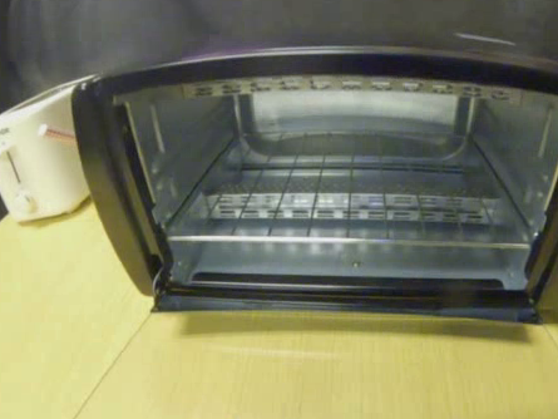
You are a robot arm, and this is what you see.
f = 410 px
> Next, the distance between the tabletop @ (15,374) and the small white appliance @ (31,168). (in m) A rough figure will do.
0.25
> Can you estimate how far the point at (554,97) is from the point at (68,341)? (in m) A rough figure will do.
0.37
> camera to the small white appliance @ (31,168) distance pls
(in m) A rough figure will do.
0.40
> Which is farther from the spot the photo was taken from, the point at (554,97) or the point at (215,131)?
point at (215,131)
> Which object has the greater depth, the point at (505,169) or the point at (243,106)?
point at (243,106)
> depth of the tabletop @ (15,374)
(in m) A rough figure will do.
0.26
